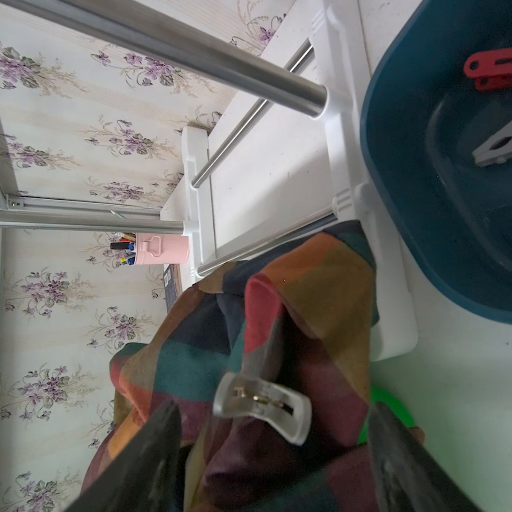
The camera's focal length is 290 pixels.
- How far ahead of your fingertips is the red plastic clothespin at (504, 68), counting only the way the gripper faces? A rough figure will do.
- 13 cm
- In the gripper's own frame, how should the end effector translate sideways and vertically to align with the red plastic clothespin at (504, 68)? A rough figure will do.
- 13 cm to the right / 10 cm up
